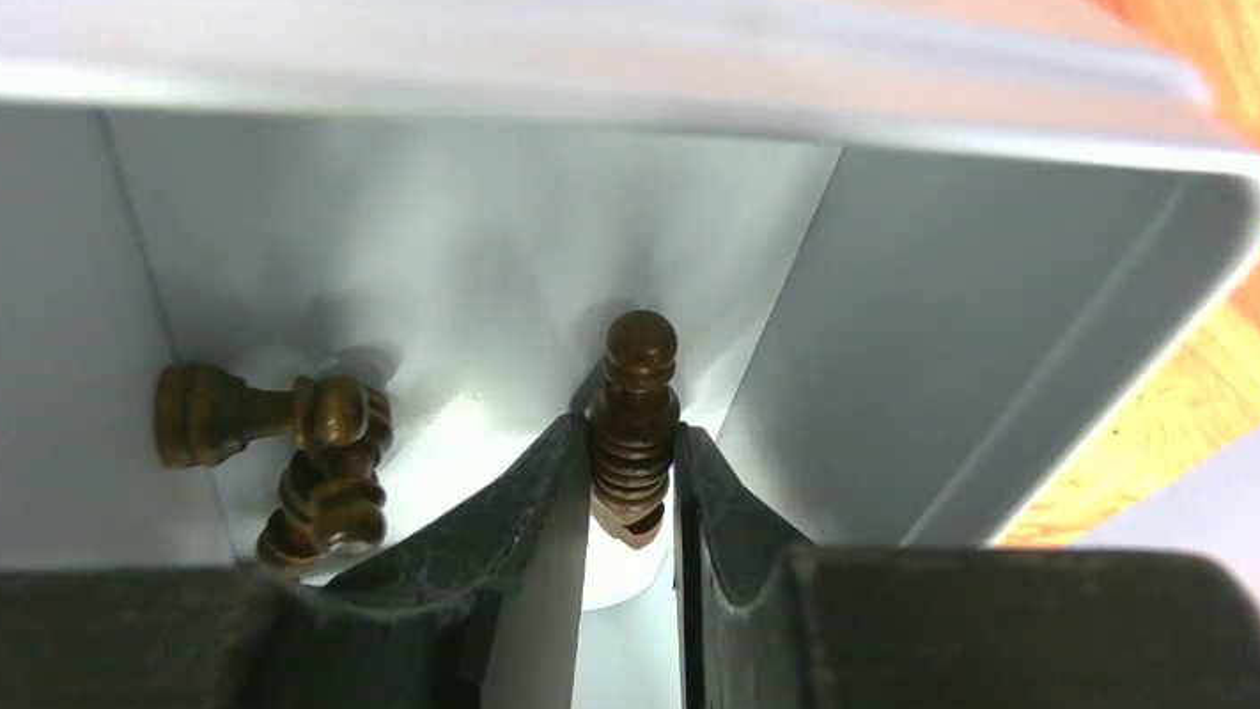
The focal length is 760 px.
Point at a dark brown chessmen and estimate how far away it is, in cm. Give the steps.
Position in the image: (633, 408)
Endpoints: (591, 421), (675, 434)
Span in pixels = sqrt((675 - 591)^2 + (434 - 421)^2) = 85 px
True span ≈ 1.5 cm
Depth = focal length * true span / span in pixels = 760 * 1.5 / 85 = 13.4 cm
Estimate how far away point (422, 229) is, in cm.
11.1
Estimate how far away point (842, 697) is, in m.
0.030
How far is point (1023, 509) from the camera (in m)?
0.085
